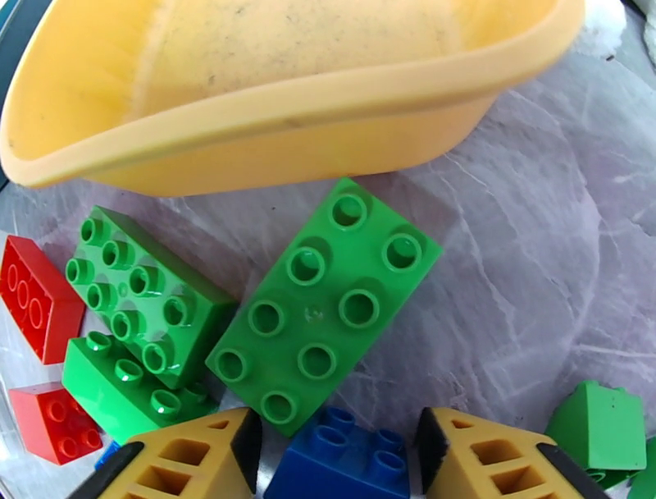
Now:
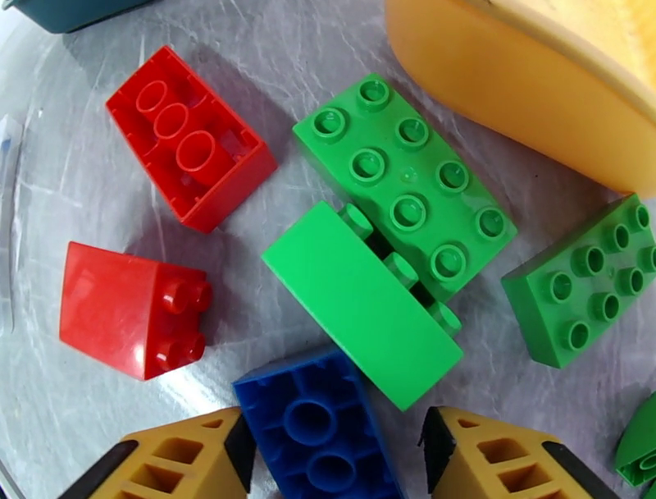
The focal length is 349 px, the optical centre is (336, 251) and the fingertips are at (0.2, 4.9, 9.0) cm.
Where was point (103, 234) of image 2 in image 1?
[37, 372]
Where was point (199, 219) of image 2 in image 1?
[52, 358]
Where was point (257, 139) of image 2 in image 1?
[50, 298]
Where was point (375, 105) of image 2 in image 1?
[87, 244]
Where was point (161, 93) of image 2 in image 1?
[15, 274]
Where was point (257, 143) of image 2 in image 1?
[51, 300]
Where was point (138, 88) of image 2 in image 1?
[6, 273]
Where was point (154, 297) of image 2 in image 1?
[43, 415]
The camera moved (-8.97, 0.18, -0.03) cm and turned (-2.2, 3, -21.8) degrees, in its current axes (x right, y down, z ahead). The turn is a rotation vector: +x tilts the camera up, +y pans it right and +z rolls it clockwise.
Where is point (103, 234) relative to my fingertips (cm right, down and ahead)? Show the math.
Same point in image 1: (37, 372)
Lens distortion: too large to triangulate
Depth ≈ 11.3 cm
Right of the camera ≈ -9.2 cm
Down from the camera ≈ -0.7 cm
Offset = (right, down, depth) − fingertips = (-9.2, -0.7, 11.3) − (0.2, 4.9, 9.0) = (-9.4, -5.6, 2.3) cm
Between the fingers? no
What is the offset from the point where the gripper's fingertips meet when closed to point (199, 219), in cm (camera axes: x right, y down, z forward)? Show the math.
Same point in image 1: (52, 358)
Lens distortion: too large to triangulate
Depth ≈ 9.2 cm
Right of the camera ≈ -3.9 cm
Down from the camera ≈ -0.9 cm
Offset = (right, down, depth) − fingertips = (-3.9, -0.9, 9.2) − (0.2, 4.9, 9.0) = (-4.1, -5.8, 0.2) cm
Between the fingers? no
